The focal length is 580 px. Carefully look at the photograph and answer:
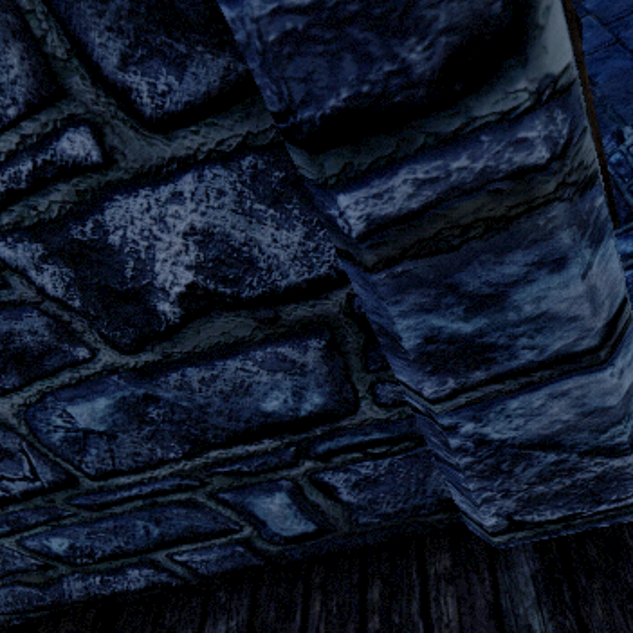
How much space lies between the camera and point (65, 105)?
1.08m

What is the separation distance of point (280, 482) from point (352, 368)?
0.57 meters

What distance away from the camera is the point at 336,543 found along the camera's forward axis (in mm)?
2059

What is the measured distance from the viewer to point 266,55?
776 mm

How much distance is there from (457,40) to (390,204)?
24 cm

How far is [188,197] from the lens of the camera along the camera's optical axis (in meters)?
1.18

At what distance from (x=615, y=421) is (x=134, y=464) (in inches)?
53.8

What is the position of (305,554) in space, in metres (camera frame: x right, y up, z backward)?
(-0.03, -0.89, -2.13)

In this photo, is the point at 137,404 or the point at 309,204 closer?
the point at 309,204

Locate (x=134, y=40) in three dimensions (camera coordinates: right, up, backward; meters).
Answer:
(-0.29, 0.45, -0.99)

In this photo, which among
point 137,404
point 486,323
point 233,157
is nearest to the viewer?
point 486,323

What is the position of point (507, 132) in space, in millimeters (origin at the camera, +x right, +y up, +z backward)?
(266, 252, -788)

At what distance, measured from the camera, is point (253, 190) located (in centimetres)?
115

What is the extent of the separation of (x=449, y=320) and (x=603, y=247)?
11.2 inches

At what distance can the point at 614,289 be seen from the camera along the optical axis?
1.01 meters

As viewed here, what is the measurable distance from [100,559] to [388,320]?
5.85 ft

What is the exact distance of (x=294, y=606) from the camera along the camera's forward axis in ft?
6.66

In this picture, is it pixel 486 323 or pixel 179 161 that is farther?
pixel 179 161

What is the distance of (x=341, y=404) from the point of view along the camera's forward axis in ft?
5.11

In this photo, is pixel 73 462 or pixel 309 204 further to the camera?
pixel 73 462

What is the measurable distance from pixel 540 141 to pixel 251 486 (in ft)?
4.63

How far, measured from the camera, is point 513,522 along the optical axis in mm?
1443

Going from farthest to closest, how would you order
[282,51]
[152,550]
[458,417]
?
[152,550]
[458,417]
[282,51]
